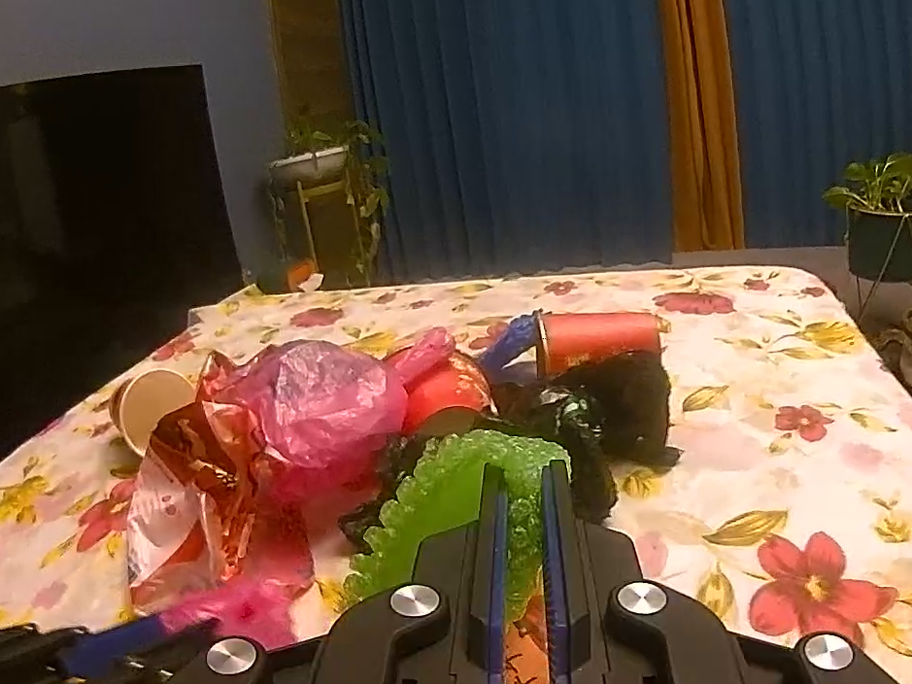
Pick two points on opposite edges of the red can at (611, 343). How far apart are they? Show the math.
Physical span ≈ 8.7 cm
Edge pixels: (537, 345), (659, 343)
Span in the image = √((659 - 537)² + (345 - 343)²) = 122 px
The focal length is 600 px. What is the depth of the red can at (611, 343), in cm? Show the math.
Distance = focal length × physical span / span in the image = 600 × 8.7 / 122 = 42.8 cm
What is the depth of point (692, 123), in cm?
289.0
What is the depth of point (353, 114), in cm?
311.9
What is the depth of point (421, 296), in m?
0.720
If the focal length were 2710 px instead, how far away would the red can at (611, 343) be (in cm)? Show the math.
Distance = focal length × physical span / span in the image = 2710 × 8.7 / 122 = 193.3 cm
